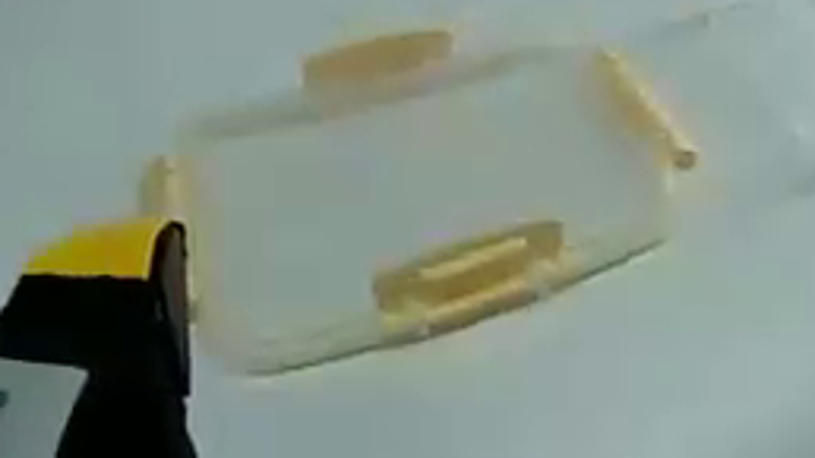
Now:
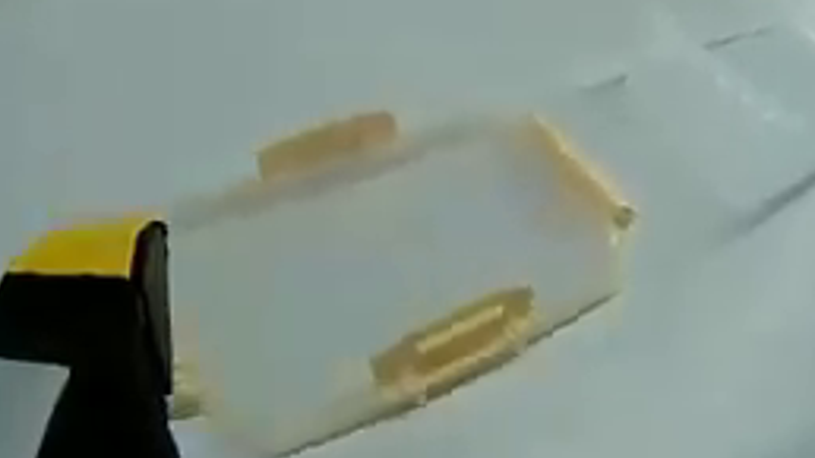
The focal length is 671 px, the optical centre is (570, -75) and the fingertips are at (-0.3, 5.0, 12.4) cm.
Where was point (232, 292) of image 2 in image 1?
[260, 206]
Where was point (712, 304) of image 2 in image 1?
[769, 261]
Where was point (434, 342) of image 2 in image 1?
[444, 271]
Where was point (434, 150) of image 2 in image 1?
[489, 75]
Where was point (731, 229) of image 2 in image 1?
[807, 179]
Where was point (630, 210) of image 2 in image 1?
[692, 152]
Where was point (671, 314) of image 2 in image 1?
[721, 267]
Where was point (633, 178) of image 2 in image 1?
[700, 120]
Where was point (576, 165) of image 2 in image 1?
[640, 102]
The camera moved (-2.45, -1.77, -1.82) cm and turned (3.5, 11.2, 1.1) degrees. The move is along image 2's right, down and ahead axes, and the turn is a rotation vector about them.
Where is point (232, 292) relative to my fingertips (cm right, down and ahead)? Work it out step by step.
Same point in image 1: (260, 206)
Lens distortion: too large to triangulate
Depth: about 19.6 cm
Right of the camera: about -12.4 cm
Down from the camera: about 13.5 cm
From the fingertips = (right, down, depth) - fingertips = (-12.4, 13.5, 19.6) - (-0.3, 5.0, 12.4) = (-12.1, 8.5, 7.2) cm
Between the fingers? no
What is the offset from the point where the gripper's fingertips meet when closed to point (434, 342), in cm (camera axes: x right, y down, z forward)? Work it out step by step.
Same point in image 1: (444, 271)
Lens distortion: too large to triangulate
Depth: about 17.7 cm
Right of the camera: about -4.2 cm
Down from the camera: about 13.0 cm
From the fingertips = (right, down, depth) - fingertips = (-4.2, 13.0, 17.7) - (-0.3, 5.0, 12.4) = (-3.9, 8.0, 5.3) cm
Between the fingers? no
